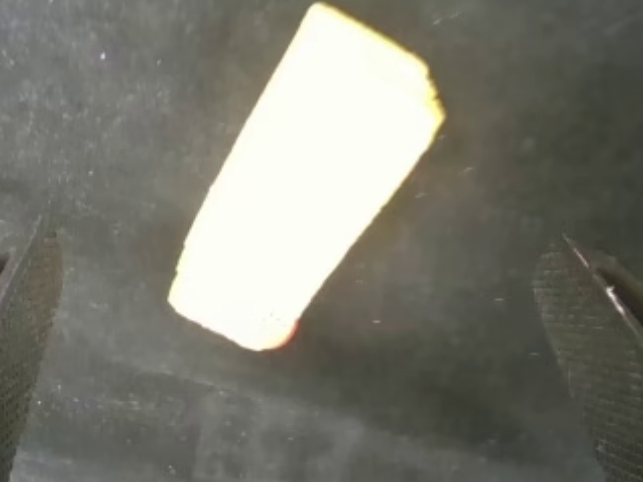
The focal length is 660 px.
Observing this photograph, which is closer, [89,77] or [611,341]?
[611,341]

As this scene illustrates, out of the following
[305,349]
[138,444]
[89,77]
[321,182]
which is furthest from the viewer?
[138,444]

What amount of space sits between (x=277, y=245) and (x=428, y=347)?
2.84 inches

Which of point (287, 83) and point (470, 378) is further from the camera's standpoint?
point (470, 378)

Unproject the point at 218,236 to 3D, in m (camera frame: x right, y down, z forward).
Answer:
(-0.021, -0.001, 0.132)

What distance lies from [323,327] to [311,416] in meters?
0.035

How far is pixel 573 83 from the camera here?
147 millimetres

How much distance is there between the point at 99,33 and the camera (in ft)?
0.459

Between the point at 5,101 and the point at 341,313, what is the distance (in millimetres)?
100

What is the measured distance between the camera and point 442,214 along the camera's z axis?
0.536 ft

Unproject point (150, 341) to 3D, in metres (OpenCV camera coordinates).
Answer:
(-0.050, 0.029, 0.185)

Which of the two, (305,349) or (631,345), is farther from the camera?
(305,349)

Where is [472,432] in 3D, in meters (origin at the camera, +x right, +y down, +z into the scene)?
(0.045, 0.058, 0.201)

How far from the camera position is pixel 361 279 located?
17.4 cm

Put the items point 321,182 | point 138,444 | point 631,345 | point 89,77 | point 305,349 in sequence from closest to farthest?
point 631,345 → point 321,182 → point 89,77 → point 305,349 → point 138,444

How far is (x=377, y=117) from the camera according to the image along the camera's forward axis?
0.119 meters

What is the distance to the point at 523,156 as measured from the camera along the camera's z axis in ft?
0.510

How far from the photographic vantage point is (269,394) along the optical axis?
19.5cm

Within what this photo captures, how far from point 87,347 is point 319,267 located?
0.295ft

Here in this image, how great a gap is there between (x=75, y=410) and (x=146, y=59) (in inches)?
4.62

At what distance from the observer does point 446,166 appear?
15.7 cm

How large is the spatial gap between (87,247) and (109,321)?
0.083 feet

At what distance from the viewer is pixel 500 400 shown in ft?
0.638
